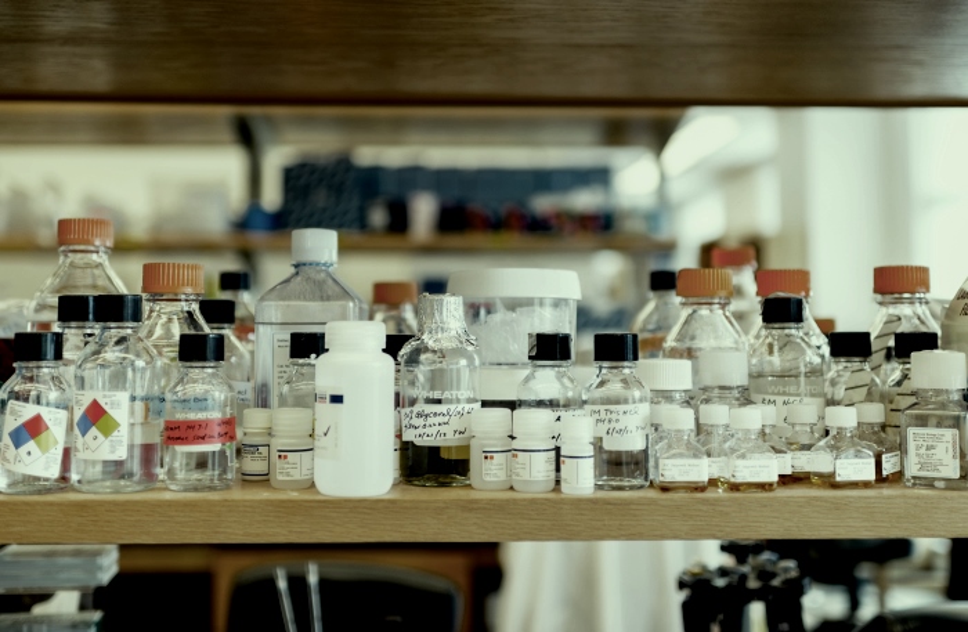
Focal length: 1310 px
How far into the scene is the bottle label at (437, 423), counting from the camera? 0.938 m.
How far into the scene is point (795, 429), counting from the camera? 0.973 m.
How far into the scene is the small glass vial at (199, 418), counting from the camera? 0.917 m.
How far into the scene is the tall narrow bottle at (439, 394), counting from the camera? 0.945 m.
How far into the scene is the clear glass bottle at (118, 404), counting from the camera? 0.901 m.
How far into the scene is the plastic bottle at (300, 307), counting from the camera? 1.042 m.
